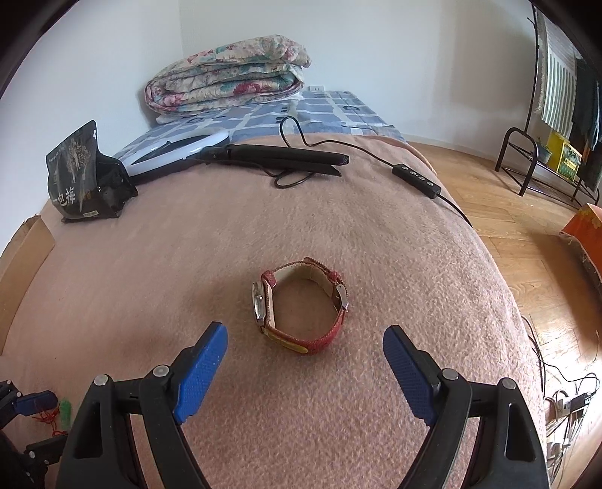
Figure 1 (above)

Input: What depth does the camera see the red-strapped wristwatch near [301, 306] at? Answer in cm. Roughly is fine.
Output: 15
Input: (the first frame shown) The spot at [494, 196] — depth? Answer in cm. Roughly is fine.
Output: 88
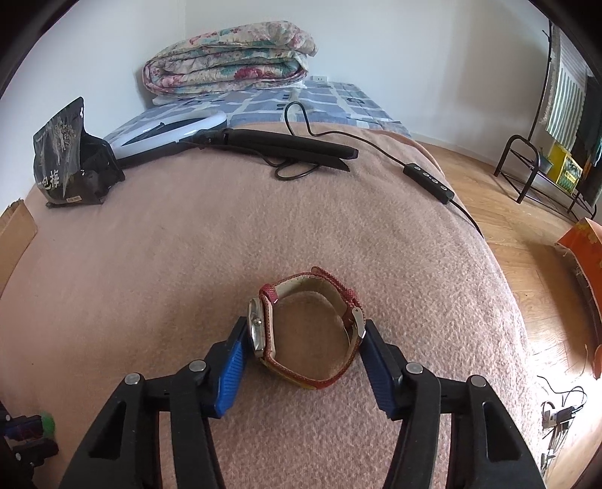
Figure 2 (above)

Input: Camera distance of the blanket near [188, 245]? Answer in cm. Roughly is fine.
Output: 16
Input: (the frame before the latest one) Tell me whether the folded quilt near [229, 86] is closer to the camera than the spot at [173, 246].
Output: no
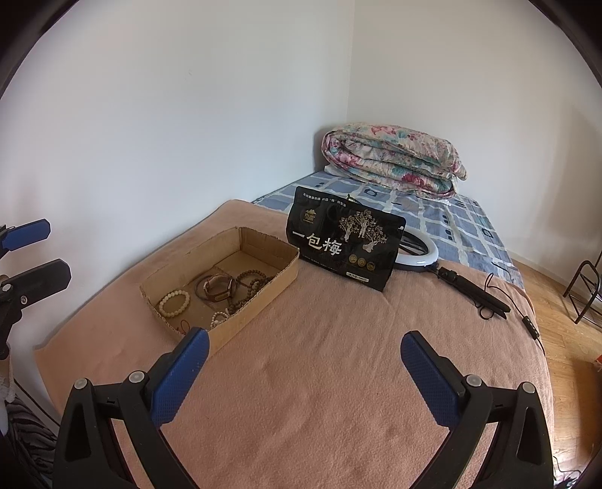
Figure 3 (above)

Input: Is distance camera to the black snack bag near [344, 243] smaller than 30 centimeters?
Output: no
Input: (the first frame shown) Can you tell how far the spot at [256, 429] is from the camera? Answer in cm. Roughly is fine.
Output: 10
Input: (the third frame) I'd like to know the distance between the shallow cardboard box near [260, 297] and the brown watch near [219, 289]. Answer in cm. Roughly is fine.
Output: 11
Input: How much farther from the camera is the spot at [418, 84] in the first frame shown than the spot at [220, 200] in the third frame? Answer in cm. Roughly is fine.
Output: 31
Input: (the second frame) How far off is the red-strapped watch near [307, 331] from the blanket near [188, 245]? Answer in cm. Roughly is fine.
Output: 11
